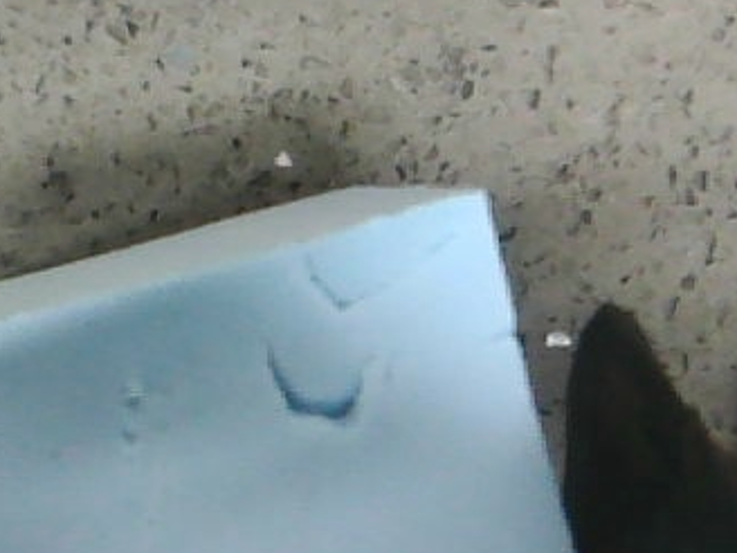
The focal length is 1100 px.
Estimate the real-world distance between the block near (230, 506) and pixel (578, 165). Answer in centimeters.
About 9.1 cm.

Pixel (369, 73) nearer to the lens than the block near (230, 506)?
No.

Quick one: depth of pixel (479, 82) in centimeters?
Somewhere near 16.9 cm.

